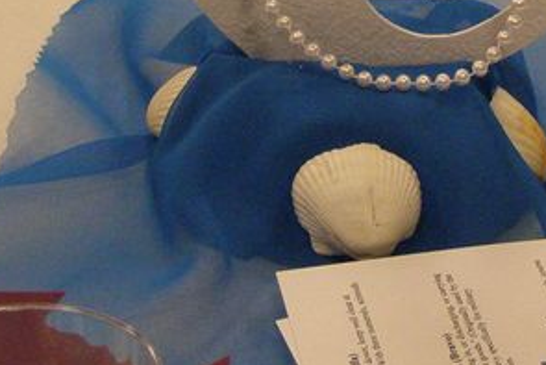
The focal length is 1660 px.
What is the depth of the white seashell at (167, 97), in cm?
92.3
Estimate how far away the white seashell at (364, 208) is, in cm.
81.8
